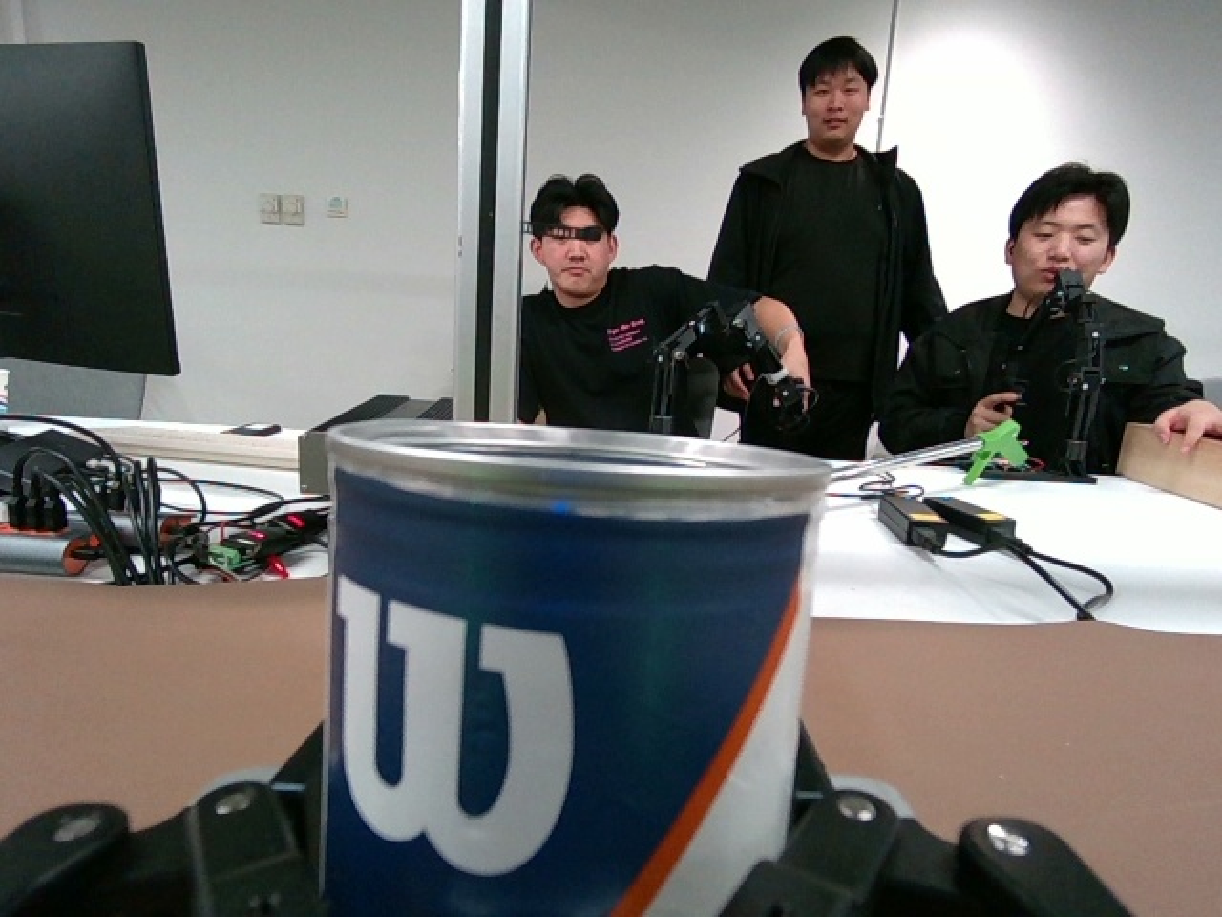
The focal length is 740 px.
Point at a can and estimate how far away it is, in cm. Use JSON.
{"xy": [569, 610], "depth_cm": 8.3}
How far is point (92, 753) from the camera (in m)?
0.358
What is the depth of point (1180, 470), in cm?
114.7
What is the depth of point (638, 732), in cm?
8.6
